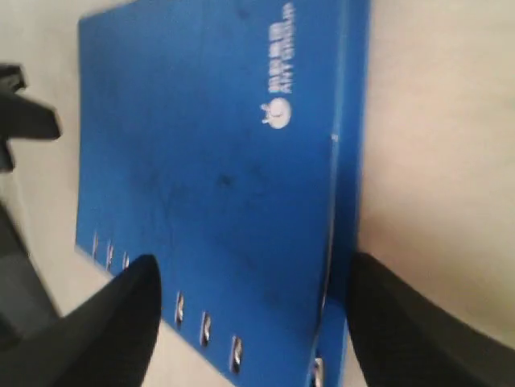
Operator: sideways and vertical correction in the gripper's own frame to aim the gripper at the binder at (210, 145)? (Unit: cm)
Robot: 1.6 cm left, then 3.1 cm up.
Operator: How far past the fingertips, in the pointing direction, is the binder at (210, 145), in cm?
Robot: 4.2 cm.
